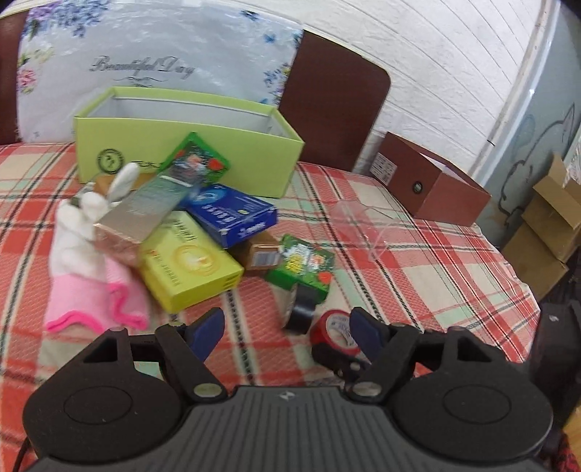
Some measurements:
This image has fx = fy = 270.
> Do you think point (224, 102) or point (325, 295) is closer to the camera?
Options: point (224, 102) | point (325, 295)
point (325, 295)
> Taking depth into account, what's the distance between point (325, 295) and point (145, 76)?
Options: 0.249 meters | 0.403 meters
0.403 meters
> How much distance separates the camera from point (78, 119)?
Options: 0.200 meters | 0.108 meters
0.200 meters
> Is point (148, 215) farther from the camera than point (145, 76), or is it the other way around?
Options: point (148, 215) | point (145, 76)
point (145, 76)
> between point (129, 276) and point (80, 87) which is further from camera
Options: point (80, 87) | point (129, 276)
point (80, 87)
